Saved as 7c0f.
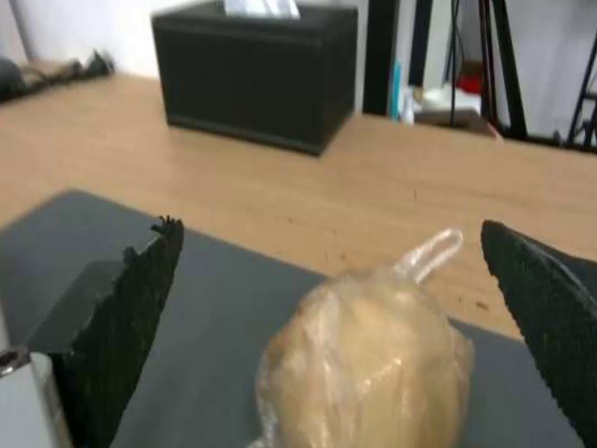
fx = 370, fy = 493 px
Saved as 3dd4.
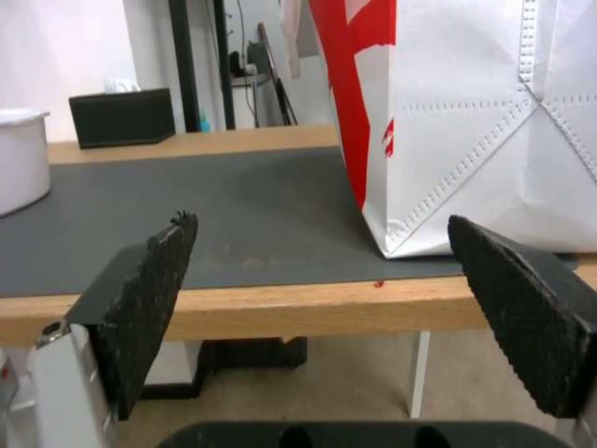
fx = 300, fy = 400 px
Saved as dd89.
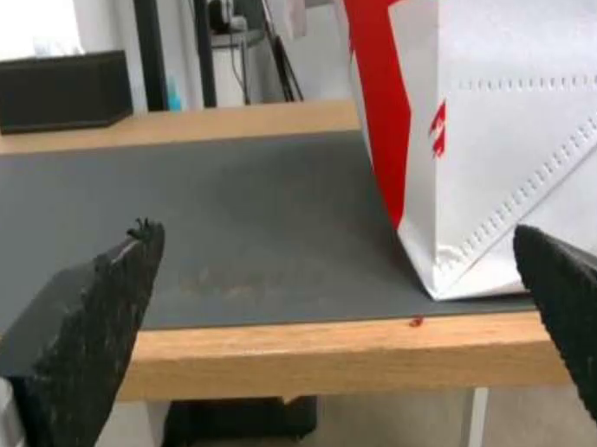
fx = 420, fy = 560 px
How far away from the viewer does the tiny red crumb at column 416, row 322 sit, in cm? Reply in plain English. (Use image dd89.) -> Maybe 25.3 centimeters.
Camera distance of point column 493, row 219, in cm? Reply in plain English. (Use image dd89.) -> That's 25.1 centimeters.
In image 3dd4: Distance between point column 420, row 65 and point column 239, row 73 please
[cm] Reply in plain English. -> 207.9 centimeters
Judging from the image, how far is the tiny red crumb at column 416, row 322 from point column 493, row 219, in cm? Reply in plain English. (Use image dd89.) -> Close to 6.6 centimeters.
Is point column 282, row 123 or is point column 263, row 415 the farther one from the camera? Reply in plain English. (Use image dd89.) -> It would be point column 263, row 415.
